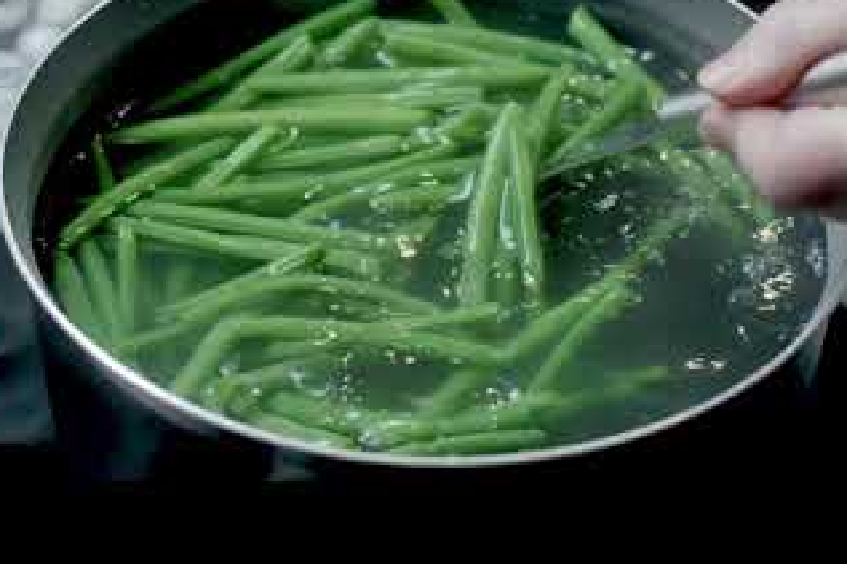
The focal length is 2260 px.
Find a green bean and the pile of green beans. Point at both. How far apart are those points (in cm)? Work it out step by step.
Green bean: pixel (354, 338), depth ≈ 61.8 cm
Pile of green beans: pixel (372, 223), depth ≈ 65.3 cm
Gap in the image plane ≈ 3.1 cm
Depth gap = 65.3 - 61.8 = 3.5 cm
Straight-line distance = √(gap in the image plane² + depth gap²) = √(3.1² + 3.5²) = 4.7 cm
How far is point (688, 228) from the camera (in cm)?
65.3
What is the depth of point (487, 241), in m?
0.634
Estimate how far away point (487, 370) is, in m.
0.609
